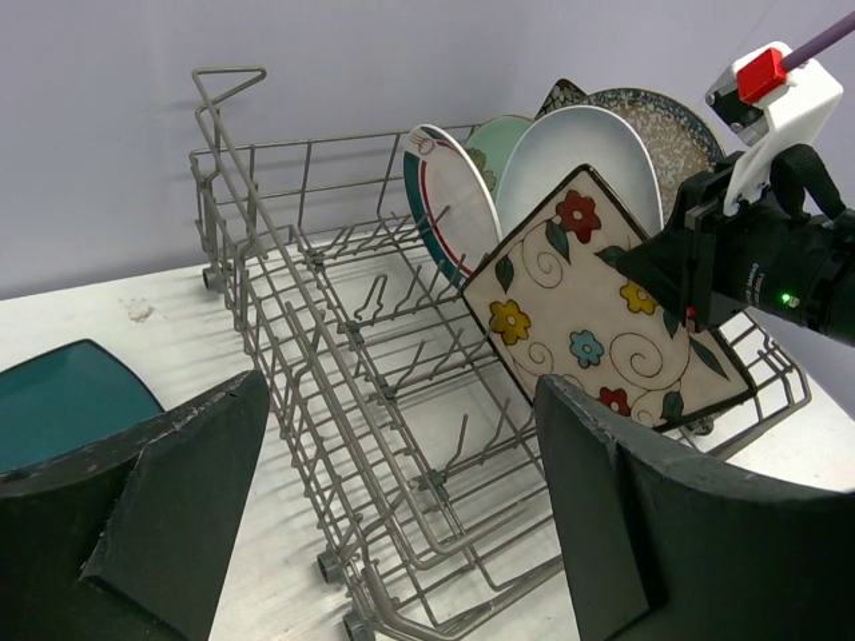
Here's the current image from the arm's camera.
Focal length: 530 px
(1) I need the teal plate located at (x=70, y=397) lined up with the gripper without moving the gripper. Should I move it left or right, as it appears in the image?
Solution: right
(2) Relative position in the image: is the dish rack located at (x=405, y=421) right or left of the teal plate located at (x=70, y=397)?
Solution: right
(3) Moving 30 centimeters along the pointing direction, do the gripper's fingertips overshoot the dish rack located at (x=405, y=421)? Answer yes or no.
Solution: yes
